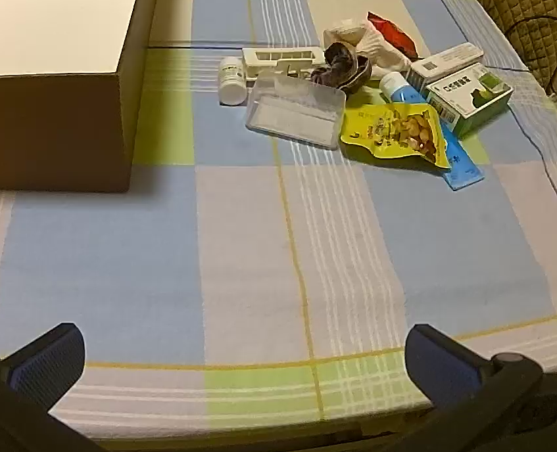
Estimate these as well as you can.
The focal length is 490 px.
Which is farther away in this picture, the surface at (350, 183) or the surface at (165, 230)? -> the surface at (350, 183)
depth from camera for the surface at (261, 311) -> 0.328 metres
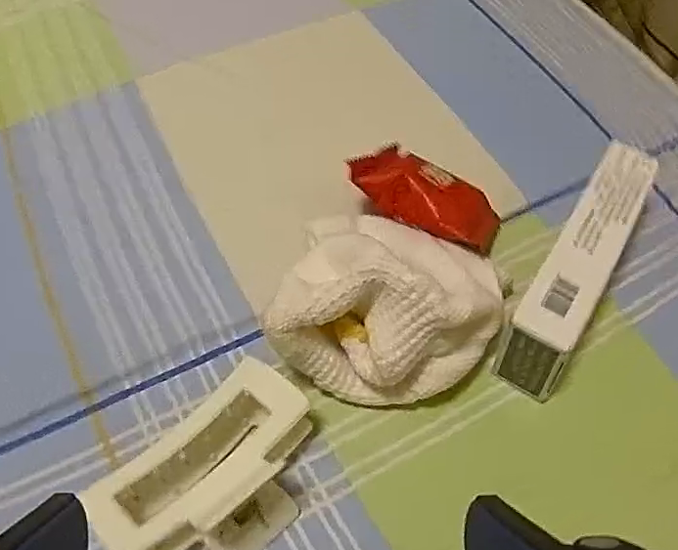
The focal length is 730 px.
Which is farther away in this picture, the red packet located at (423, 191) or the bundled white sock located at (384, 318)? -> the red packet
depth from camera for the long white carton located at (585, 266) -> 0.275 metres
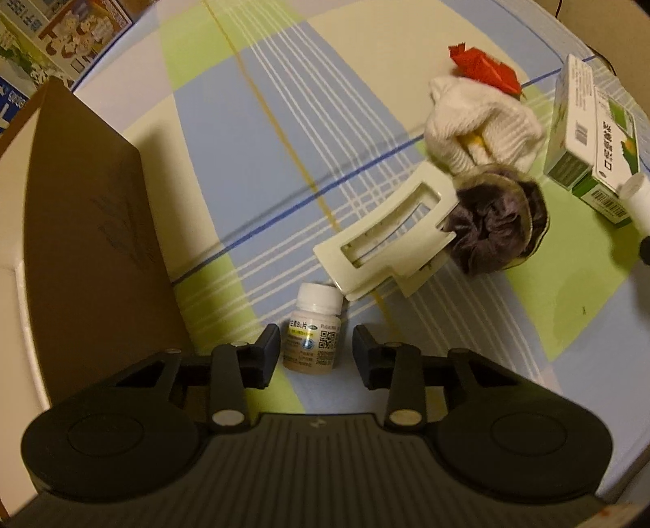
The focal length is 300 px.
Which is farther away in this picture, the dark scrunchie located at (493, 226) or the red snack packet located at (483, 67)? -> the red snack packet
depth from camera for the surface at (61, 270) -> 0.093 metres
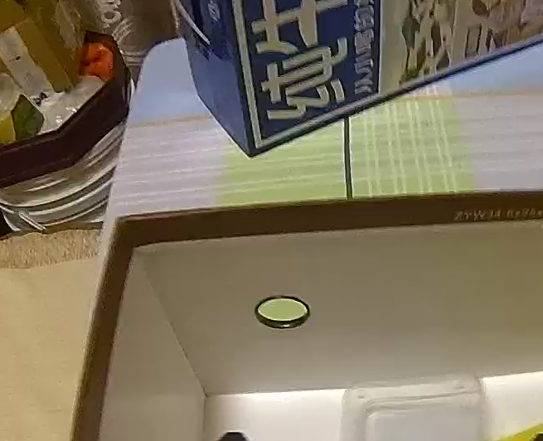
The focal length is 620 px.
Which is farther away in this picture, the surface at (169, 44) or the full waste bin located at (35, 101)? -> the full waste bin located at (35, 101)
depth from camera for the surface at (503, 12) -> 0.385 metres
